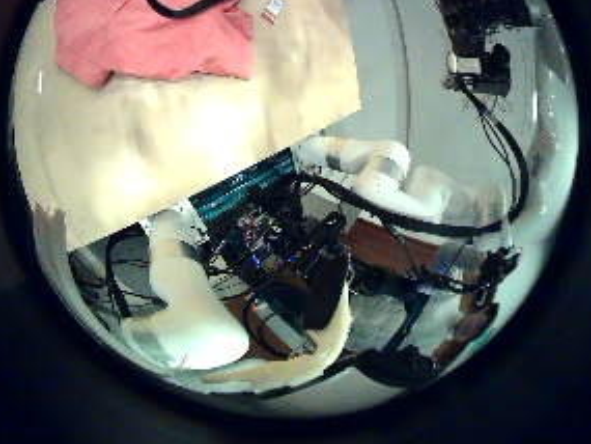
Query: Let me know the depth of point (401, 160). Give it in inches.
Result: approximately 11.1 inches
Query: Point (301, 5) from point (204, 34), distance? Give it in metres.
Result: approximately 0.329 metres
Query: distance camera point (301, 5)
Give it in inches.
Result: approximately 5.2 inches
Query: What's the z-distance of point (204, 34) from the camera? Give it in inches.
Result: approximately 4.0 inches
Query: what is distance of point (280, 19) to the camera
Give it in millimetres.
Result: approximately 149 millimetres
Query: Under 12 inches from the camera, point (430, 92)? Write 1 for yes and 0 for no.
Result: 0
